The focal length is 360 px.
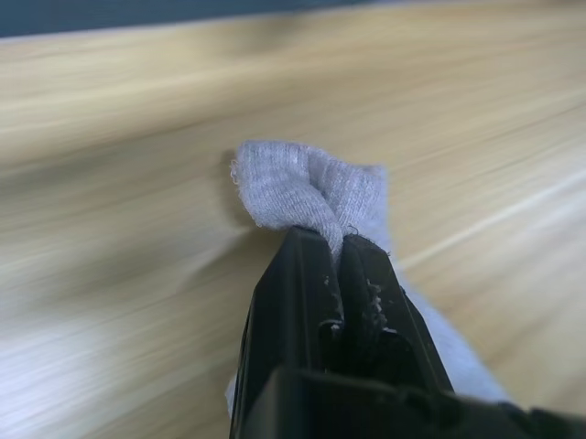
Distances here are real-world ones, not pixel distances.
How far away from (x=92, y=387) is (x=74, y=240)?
0.043 m

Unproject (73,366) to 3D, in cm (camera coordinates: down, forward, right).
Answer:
(4.1, 9.9, -6.2)

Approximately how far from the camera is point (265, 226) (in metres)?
0.098

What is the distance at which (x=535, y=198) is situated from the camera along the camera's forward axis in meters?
0.199

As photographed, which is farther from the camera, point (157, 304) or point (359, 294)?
point (157, 304)

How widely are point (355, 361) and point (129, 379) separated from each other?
2.91 inches

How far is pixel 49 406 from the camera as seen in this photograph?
95 mm

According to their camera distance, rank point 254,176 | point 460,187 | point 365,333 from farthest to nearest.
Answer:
point 460,187
point 254,176
point 365,333

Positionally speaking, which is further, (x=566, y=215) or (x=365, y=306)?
(x=566, y=215)

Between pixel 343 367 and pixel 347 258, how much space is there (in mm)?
23

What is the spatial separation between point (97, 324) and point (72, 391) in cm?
1.8

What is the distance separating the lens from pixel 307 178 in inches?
4.21

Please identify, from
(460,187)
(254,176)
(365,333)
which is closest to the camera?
(365,333)

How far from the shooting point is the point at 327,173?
0.107m

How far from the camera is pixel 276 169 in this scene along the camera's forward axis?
0.105 metres

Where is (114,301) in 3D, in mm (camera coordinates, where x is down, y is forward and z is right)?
(24, 107, -54)

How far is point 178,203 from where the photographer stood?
121mm

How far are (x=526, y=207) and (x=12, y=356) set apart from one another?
229 millimetres

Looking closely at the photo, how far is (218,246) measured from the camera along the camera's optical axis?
0.398ft

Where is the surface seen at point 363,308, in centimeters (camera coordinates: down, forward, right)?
(1.6, 6.6, 1.3)

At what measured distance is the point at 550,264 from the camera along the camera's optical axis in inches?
7.37

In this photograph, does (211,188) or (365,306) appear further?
(211,188)
